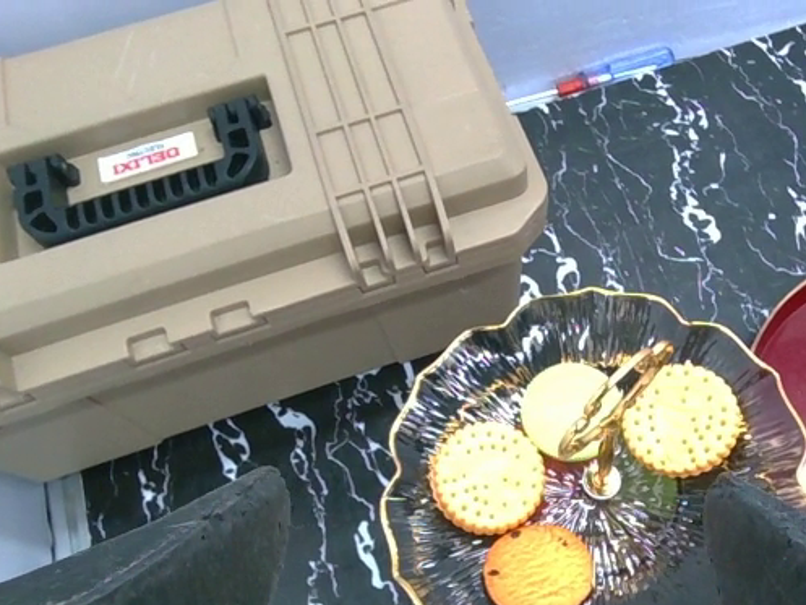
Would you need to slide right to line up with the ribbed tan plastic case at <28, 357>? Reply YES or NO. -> NO
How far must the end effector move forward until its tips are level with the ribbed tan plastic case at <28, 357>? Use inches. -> 7.2 inches
